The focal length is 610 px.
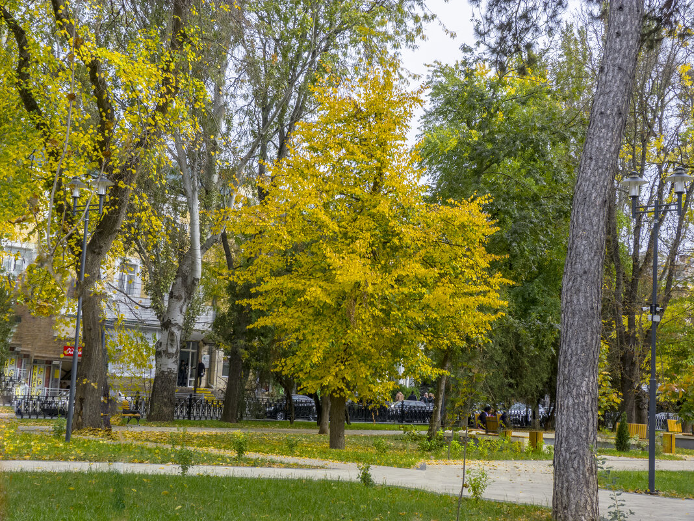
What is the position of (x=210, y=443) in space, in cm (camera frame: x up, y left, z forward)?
(-446, 333, 1480)

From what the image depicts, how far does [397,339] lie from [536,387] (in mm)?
14314

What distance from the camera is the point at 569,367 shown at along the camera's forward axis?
722 cm

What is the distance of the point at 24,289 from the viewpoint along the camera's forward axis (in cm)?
259

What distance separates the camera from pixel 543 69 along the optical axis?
38.0 ft

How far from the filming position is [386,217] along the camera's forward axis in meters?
14.3

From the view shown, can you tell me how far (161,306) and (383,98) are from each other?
46.6ft

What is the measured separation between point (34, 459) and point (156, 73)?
27.8 ft

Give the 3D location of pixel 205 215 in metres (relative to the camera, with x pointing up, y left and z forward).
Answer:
(1.75, 5.53, 23.78)

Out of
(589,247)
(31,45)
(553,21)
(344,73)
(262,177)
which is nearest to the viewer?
(589,247)

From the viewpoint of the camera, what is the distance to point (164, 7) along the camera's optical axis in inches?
591

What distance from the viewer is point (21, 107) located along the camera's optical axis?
15055mm

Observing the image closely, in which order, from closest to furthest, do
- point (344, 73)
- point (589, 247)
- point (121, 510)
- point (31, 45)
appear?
point (121, 510)
point (589, 247)
point (31, 45)
point (344, 73)

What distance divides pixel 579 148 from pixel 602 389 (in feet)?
31.1

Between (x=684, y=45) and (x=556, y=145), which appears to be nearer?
(x=684, y=45)

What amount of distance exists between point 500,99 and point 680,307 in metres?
12.6

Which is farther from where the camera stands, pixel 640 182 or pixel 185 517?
pixel 640 182

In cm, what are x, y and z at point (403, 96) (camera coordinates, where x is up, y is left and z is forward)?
(414, -142, 1537)

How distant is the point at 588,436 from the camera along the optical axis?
6.99m

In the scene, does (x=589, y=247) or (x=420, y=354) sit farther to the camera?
(x=420, y=354)

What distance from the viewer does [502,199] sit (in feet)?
72.7

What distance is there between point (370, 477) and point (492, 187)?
52.4 feet

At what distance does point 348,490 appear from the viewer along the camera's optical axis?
8.36m
